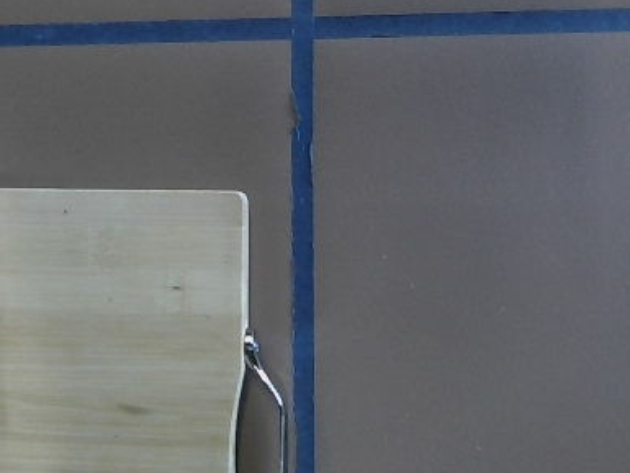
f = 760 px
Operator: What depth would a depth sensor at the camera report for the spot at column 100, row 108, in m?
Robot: 0.354 m
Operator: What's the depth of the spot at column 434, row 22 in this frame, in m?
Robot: 0.342 m
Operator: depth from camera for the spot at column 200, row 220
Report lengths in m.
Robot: 0.341 m
